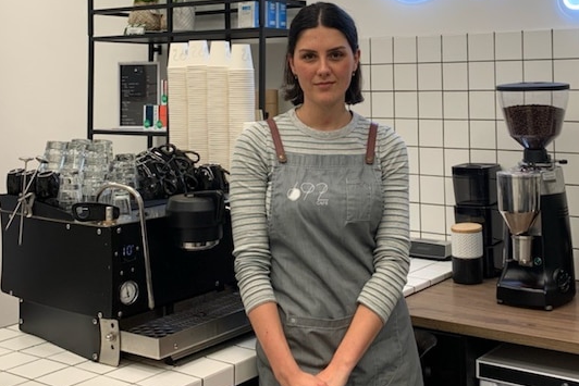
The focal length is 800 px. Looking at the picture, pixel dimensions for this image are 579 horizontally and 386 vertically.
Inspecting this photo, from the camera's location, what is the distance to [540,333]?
6.53ft

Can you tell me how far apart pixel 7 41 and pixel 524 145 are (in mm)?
3075

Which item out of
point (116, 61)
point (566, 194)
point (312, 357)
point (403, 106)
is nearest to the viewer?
point (312, 357)

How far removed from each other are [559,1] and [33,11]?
2812 millimetres

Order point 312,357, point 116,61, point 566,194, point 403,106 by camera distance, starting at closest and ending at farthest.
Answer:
point 312,357, point 566,194, point 403,106, point 116,61

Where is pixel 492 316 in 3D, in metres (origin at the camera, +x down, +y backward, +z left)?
(0.34, -2.15, -0.55)

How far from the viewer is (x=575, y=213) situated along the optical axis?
254cm

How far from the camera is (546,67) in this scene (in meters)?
2.56

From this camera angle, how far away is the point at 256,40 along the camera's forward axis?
3.45 metres

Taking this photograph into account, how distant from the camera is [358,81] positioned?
184 cm

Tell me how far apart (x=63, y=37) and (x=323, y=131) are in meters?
2.71

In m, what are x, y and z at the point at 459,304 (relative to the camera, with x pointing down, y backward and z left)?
(0.32, -2.28, -0.49)

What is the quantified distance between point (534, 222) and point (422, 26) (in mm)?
959

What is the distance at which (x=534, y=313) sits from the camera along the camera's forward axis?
85.3 inches

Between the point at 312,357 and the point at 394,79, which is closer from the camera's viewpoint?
the point at 312,357

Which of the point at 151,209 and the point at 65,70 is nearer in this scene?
the point at 151,209

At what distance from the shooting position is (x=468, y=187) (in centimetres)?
257

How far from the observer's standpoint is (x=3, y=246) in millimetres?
2069

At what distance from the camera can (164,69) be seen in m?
3.63

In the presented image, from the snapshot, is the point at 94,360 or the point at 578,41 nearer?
the point at 94,360

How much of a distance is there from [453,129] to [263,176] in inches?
50.0

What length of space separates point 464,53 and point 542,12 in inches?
12.2

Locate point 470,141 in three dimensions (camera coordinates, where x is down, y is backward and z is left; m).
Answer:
(-0.18, -2.76, -0.64)
